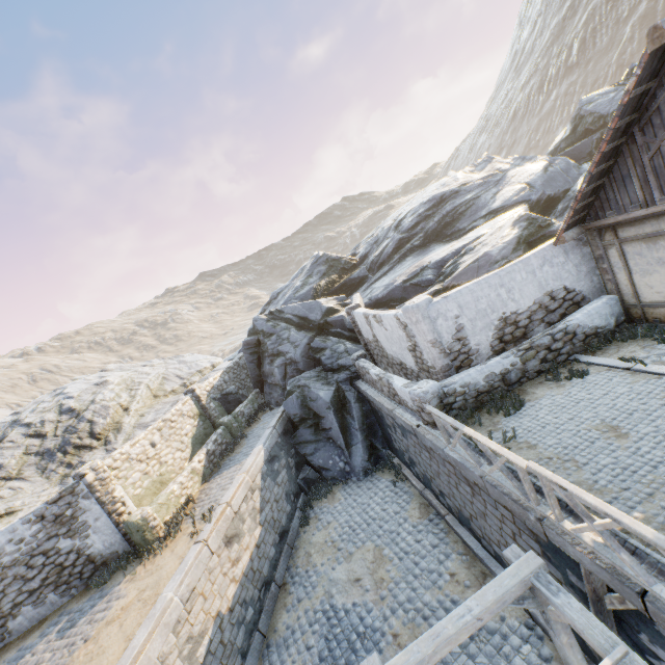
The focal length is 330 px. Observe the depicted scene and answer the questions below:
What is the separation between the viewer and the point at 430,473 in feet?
34.1

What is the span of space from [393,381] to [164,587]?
27.3 ft

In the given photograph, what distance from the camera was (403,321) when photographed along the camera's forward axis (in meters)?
9.74

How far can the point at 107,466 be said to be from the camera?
1115cm

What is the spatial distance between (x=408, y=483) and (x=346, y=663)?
5.68 meters

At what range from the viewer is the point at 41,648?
340 inches

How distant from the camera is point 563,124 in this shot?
7181 centimetres

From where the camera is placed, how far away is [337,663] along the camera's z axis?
8062mm

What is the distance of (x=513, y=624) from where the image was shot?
7.07 metres

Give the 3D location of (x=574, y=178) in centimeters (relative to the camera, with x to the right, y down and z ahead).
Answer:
(1351, -863, 1859)

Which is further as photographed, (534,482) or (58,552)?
(58,552)

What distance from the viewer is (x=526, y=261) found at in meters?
8.98

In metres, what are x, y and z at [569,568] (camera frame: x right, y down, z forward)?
(3.91, 3.89, 5.47)

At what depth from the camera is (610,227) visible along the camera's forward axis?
807cm

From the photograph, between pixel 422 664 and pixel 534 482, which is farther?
pixel 534 482

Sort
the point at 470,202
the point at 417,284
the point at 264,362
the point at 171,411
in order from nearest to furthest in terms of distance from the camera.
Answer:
the point at 171,411 < the point at 417,284 < the point at 264,362 < the point at 470,202

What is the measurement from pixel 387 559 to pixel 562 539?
652cm

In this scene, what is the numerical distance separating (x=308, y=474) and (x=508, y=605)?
448 inches

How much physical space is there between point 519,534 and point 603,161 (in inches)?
308

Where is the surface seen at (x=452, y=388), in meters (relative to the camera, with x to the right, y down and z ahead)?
(3.19, 1.48, 8.83)

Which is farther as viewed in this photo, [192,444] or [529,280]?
[192,444]

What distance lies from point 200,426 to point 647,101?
57.9 feet

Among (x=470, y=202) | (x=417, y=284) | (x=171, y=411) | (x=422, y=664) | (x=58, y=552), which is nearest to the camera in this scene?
(x=422, y=664)
